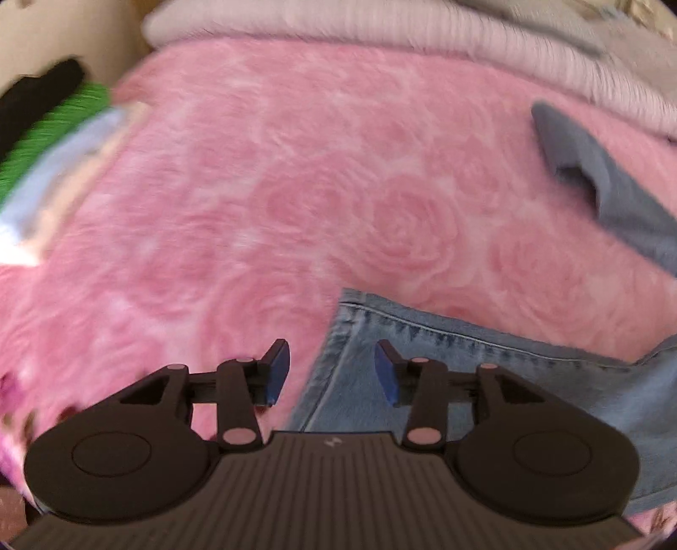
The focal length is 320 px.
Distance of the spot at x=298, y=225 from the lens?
approx. 30.4 cm
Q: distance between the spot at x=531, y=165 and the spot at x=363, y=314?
approx. 33.5 cm
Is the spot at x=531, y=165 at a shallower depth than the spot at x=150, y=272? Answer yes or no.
no
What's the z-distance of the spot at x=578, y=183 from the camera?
approx. 34.6 cm
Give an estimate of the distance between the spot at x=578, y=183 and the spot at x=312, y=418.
approx. 44.9 cm
